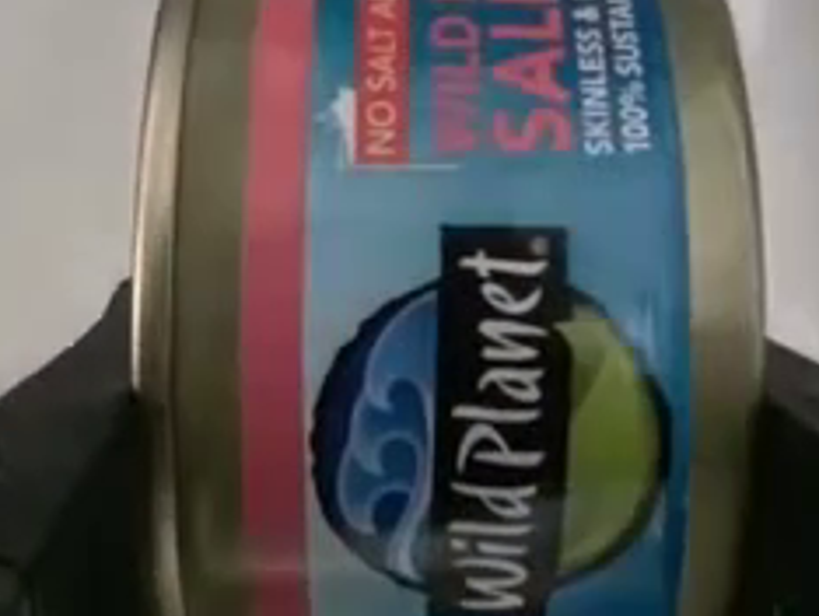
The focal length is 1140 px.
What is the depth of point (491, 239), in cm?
8.1
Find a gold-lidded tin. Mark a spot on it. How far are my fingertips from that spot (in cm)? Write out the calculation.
Where the fingertips would meet: pixel (424, 335), depth ≈ 10.9 cm
Gold-lidded tin: pixel (449, 103), depth ≈ 8.4 cm
Ahead = object depth - fingertip depth = 8.4 - 10.9 = -2.5 cm
Right of the fingertips ≈ -0.1 cm
Down from the fingertips ≈ -2.1 cm
Total distance = √(ahead² + right² + down²) = √((-2.5)² + (-0.1)² + (-2.1)²) = 3.3 cm
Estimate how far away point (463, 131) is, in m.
0.083
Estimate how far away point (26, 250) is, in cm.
29.7
